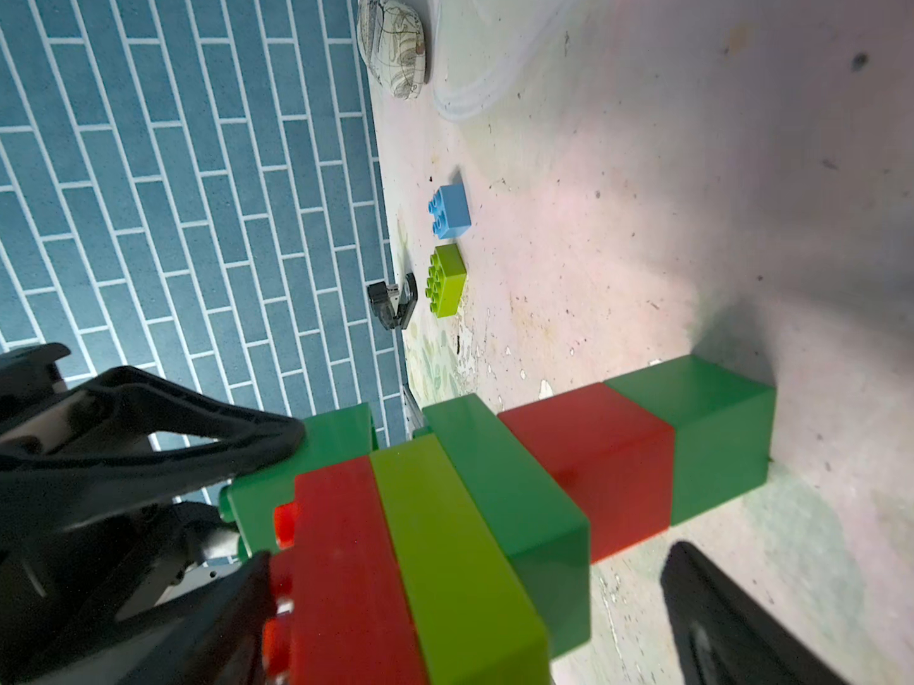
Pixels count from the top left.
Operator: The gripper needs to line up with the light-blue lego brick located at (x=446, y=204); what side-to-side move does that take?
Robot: 0.6 inches to the left
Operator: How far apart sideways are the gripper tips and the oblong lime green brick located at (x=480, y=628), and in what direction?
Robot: 0.1 inches to the right
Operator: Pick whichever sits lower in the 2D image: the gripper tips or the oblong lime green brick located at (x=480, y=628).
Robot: the oblong lime green brick located at (x=480, y=628)
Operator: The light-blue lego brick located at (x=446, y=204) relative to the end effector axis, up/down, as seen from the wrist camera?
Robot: 0.5 inches up
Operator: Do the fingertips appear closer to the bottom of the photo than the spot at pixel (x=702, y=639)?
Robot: no
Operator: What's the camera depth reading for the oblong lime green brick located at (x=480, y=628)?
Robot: 2.7 inches
